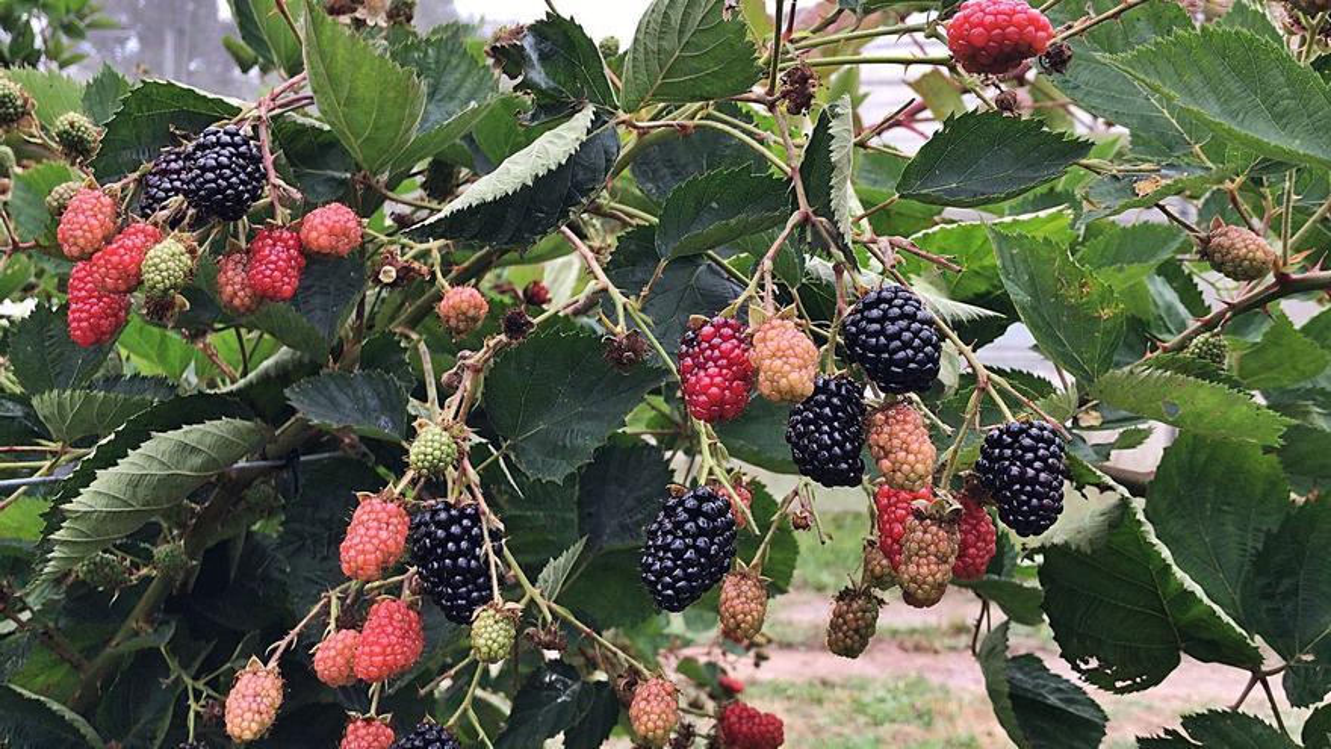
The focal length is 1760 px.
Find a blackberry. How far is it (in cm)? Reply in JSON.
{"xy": [688, 548], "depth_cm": 37.7}
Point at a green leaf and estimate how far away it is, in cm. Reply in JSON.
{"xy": [147, 486], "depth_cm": 42.8}
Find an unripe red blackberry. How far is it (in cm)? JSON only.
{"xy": [716, 369], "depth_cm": 36.8}
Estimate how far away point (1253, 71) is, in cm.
39.7
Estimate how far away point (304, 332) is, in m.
0.465
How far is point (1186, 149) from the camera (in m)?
0.500
